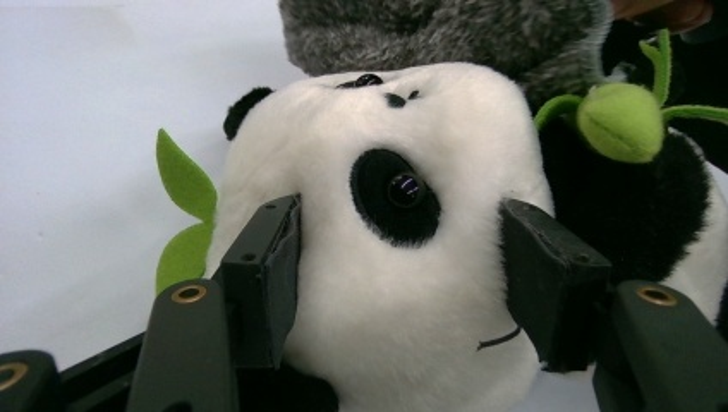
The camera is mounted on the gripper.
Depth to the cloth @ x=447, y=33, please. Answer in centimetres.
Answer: 14.4
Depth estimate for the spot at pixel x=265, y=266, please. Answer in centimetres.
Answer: 6.8
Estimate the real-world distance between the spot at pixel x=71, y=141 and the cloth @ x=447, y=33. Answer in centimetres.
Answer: 17.9
